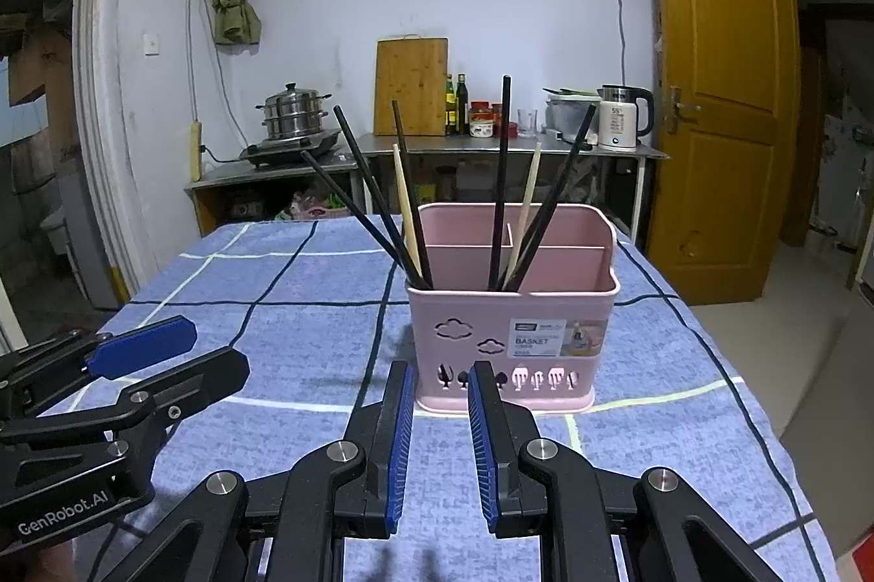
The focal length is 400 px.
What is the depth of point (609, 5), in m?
1.34
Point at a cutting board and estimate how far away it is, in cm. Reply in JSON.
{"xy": [409, 65], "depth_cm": 150.9}
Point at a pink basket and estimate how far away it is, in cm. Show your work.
Pixel: (542, 336)
Edges: (410, 307), (611, 307)
Apparent size = 611 − 410 = 201 px
True size ≈ 13.6 cm
Distance = focal length × true size ÷ apparent size = 400 × 13.6 ÷ 201 = 27.1 cm
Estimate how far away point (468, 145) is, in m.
1.35
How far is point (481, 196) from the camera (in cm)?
165.2
